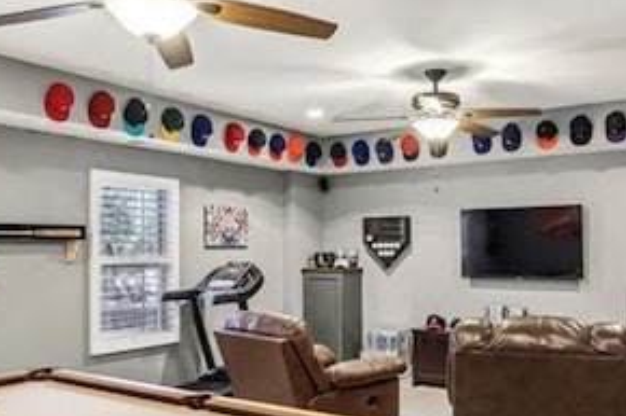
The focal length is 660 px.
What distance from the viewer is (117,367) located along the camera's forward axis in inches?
227

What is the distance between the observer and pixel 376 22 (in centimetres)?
398

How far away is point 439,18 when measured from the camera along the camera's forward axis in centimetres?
388

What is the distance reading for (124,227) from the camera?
593 centimetres

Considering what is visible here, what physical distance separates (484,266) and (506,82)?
2.30 metres

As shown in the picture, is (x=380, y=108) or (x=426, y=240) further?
(x=426, y=240)

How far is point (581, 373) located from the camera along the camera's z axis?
3239 mm

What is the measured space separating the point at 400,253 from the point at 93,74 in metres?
3.90

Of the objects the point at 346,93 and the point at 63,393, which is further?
the point at 346,93

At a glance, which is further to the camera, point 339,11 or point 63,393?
point 339,11

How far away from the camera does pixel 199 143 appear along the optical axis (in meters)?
6.11

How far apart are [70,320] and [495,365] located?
139 inches

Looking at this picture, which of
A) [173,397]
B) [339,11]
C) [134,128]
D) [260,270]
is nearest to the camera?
[173,397]

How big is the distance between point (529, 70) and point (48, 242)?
12.8 ft

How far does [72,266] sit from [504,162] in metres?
4.35

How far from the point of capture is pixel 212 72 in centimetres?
515

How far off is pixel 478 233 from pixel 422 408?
2.10 m

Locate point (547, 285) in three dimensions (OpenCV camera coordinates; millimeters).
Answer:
(2413, 807, 6605)

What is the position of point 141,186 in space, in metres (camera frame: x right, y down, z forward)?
(-1.53, -0.17, 6.09)

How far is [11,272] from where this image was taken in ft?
16.6

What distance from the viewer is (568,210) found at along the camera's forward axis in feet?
21.0

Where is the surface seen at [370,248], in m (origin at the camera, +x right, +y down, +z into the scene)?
(0.70, 0.51, 7.84)

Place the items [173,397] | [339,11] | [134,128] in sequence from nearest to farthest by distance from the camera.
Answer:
1. [173,397]
2. [339,11]
3. [134,128]
